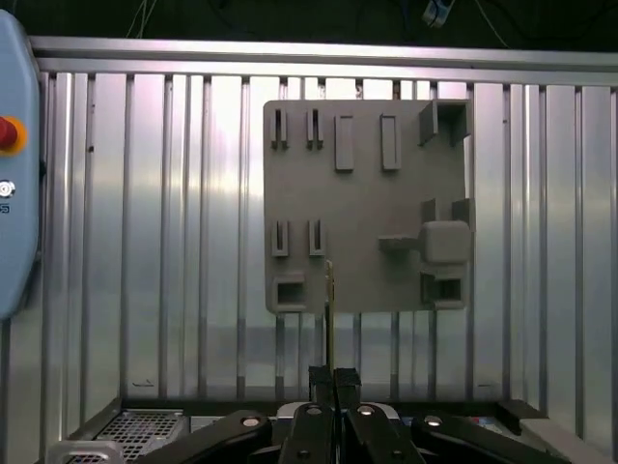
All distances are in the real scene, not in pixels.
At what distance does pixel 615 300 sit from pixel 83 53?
2.033 ft

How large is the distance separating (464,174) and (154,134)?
327mm

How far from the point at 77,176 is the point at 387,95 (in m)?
0.333

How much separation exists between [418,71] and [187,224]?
29.2 cm

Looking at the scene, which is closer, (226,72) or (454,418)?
(454,418)

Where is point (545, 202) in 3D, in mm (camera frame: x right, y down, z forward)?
(255, -38, 406)

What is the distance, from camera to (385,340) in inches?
15.59

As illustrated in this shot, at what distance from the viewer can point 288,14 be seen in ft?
4.057

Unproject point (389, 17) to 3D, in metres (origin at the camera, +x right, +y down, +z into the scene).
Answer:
(0.270, -0.720, 1.243)

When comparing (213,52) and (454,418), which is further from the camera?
(213,52)

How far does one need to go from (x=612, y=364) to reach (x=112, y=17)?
1.528m

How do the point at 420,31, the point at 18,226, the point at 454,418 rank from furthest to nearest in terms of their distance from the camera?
the point at 420,31 > the point at 18,226 > the point at 454,418

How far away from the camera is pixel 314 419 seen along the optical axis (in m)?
0.105

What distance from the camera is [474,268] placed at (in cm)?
40.1

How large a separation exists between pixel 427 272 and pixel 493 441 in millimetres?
290

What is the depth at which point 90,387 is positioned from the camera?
1.264 ft

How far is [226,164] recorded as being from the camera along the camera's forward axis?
39.6 centimetres

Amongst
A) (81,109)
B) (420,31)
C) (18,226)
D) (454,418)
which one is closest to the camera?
(454,418)

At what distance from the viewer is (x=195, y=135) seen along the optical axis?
0.396 m

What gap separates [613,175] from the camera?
408 millimetres

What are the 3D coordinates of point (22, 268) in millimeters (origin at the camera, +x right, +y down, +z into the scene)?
(-267, 29, 354)

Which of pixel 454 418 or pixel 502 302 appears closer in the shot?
pixel 454 418

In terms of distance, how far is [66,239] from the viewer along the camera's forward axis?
0.389 m
